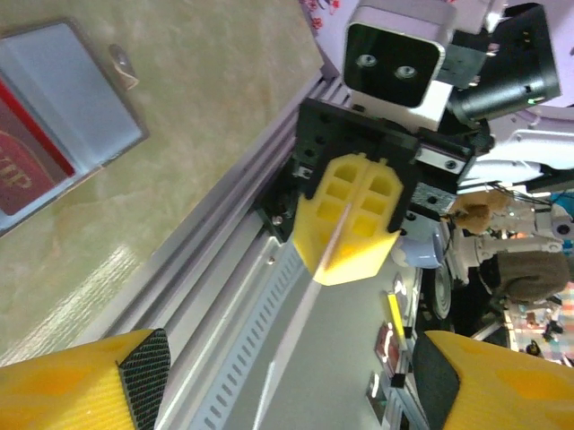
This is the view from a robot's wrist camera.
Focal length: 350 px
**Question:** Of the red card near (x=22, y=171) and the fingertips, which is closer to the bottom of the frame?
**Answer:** the fingertips

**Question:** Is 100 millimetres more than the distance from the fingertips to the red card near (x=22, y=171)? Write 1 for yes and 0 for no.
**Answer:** 0

